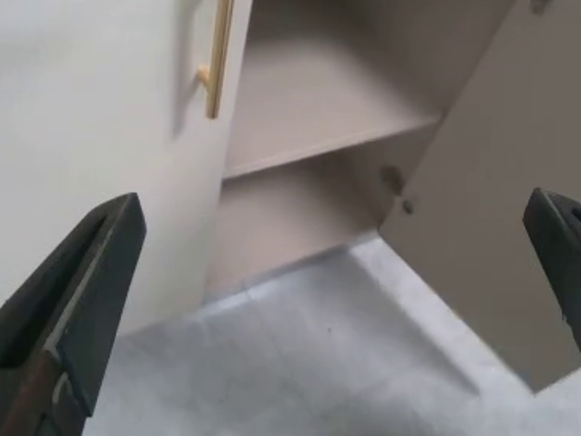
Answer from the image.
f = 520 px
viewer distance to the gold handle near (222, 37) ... 0.391 meters.
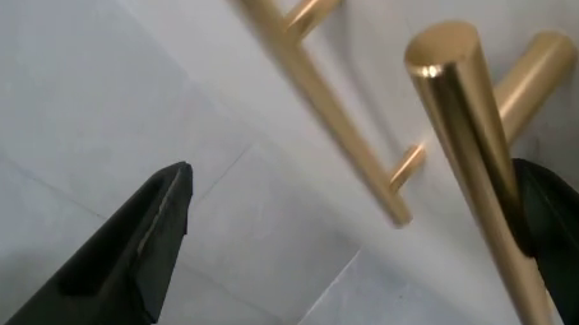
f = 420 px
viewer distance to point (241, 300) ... 0.748 meters.
